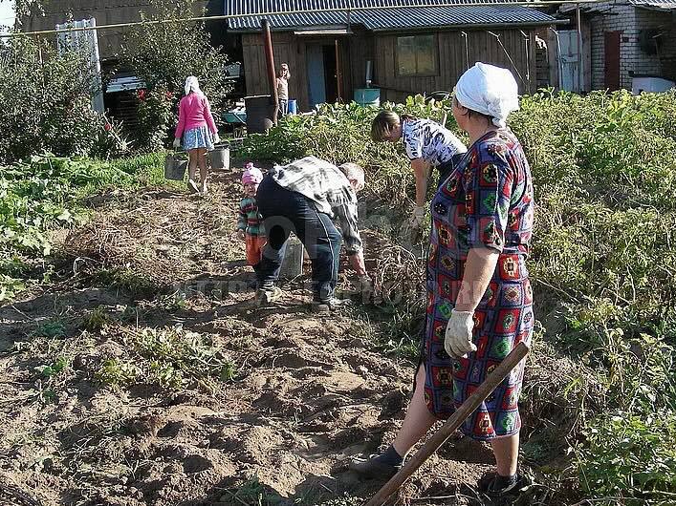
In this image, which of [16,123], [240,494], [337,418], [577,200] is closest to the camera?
[240,494]

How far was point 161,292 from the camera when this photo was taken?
224 inches

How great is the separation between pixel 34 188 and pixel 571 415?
6.88 metres

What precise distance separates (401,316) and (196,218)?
3.33 metres

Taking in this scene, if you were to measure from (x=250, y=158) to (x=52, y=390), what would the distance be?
6677mm

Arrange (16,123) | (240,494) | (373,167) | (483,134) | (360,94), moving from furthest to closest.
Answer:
(360,94)
(16,123)
(373,167)
(240,494)
(483,134)

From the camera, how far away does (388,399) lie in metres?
3.96

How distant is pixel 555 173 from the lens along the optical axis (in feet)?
22.4

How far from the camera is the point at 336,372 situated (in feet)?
14.4

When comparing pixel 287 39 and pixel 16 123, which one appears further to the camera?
pixel 287 39

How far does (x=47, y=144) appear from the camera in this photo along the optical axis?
40.0 ft

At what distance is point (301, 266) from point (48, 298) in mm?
1855

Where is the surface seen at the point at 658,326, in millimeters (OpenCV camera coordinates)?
(1828, 423, 4505)

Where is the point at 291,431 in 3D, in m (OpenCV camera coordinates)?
(-0.22, 0.85, 3.75)

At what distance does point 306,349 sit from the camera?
4651mm

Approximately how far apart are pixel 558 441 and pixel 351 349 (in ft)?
5.06

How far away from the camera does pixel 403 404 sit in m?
3.90

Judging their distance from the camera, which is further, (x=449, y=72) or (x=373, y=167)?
(x=449, y=72)

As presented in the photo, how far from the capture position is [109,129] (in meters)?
12.6

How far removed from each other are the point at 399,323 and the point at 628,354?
1603mm

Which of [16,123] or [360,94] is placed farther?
[360,94]

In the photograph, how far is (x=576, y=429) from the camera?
3429 millimetres

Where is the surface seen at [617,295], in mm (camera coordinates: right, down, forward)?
(1646, 251, 4653)
